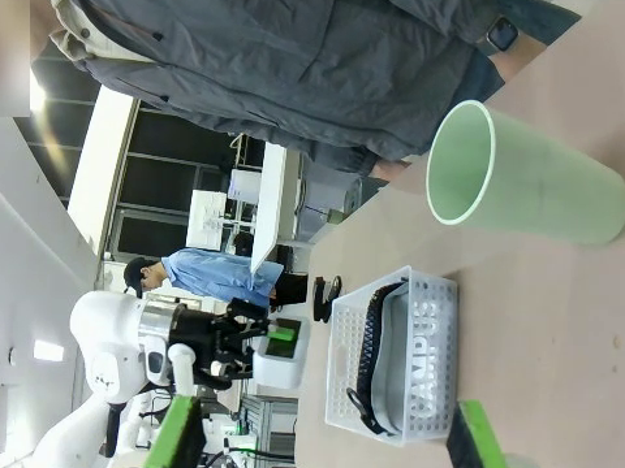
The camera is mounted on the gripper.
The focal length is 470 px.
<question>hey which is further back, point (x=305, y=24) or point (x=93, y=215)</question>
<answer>point (x=93, y=215)</answer>
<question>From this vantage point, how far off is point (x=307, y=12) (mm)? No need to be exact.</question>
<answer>520 mm</answer>
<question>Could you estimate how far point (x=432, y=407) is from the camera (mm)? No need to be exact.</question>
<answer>505 mm</answer>
